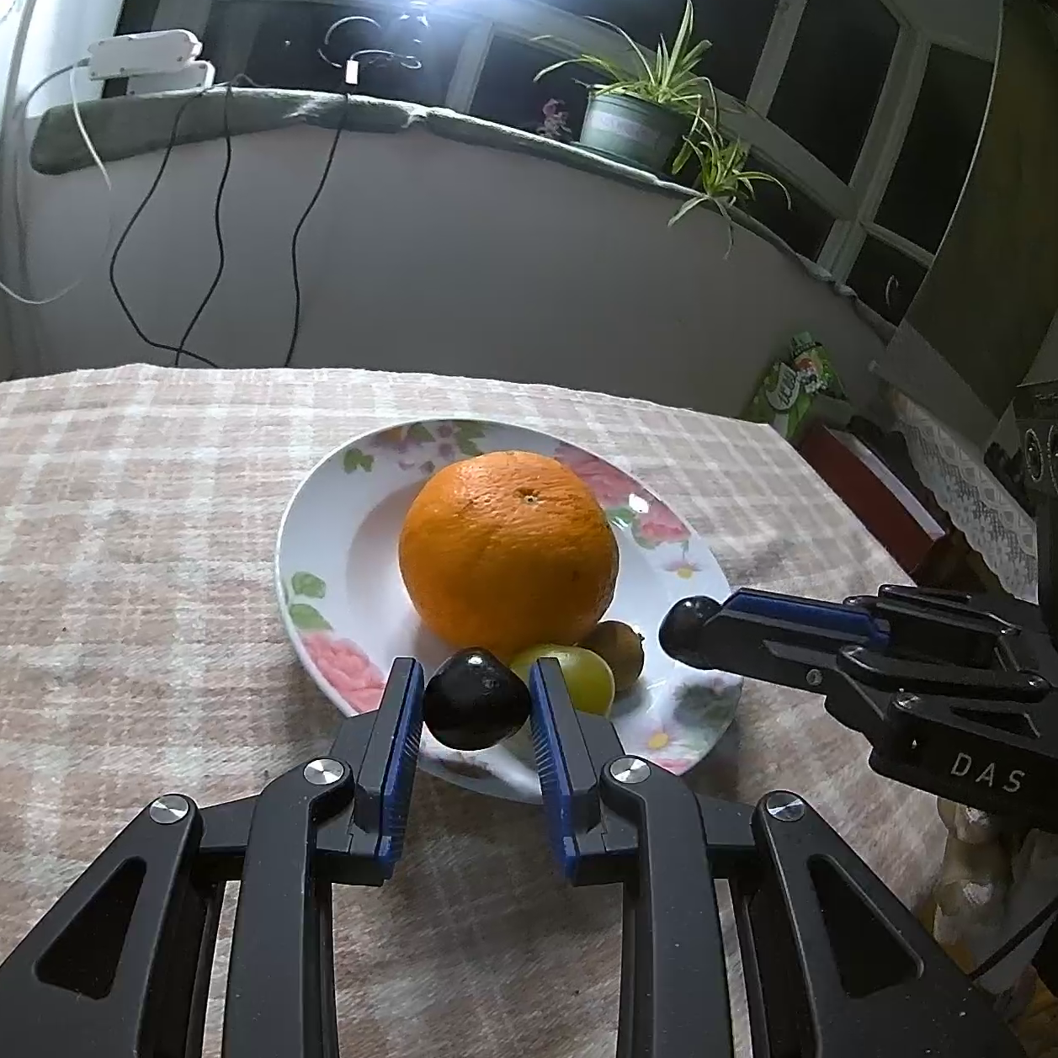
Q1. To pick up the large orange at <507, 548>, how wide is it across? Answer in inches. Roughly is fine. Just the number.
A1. 3

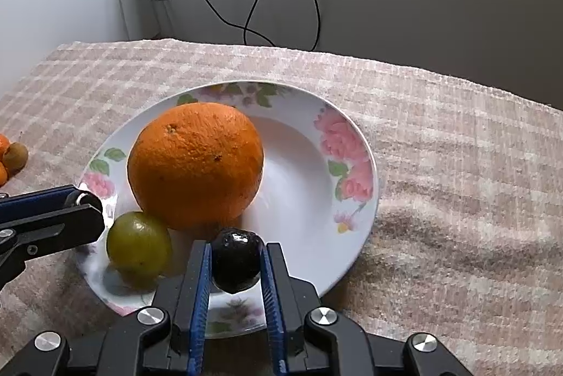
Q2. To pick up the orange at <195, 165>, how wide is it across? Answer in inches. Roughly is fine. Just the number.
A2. 3

